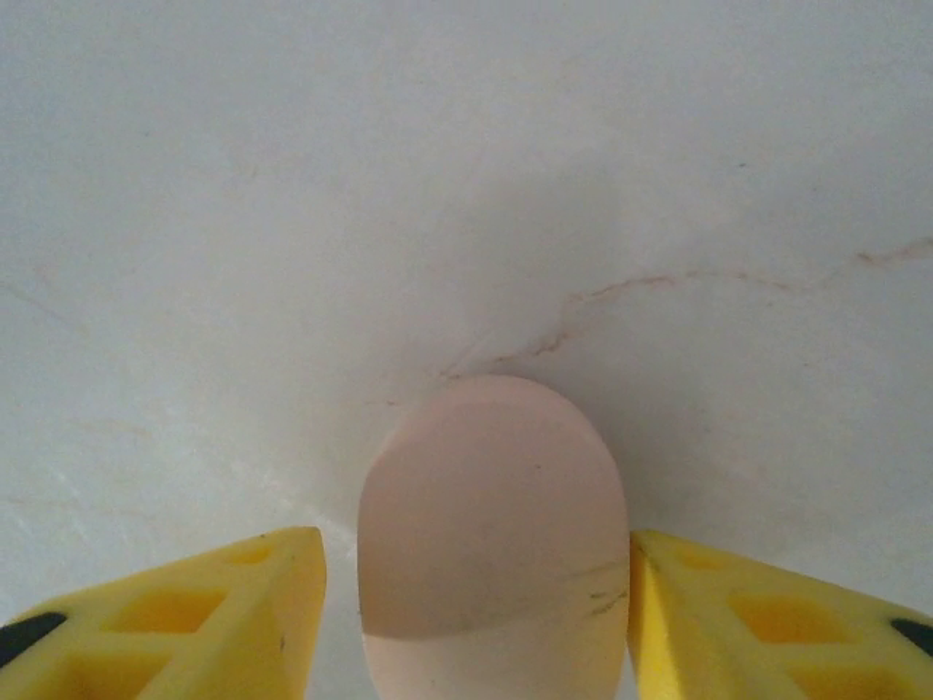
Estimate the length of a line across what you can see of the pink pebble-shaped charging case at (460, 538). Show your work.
Actual size ~ 4.1 cm
Endpoints: (357, 538), (629, 538)
Size in pixels = 629 - 357 = 272 px
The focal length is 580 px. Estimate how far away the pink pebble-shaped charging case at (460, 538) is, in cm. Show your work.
Distance = focal length * actual size / size in pixels = 580 * 4.1 / 272 = 8.7 cm
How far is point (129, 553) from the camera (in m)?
0.118
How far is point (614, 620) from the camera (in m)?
0.085
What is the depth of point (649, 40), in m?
0.090
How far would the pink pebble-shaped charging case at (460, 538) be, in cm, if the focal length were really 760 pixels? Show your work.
Distance = focal length * actual size / size in pixels = 760 * 4.1 / 272 = 11.5 cm
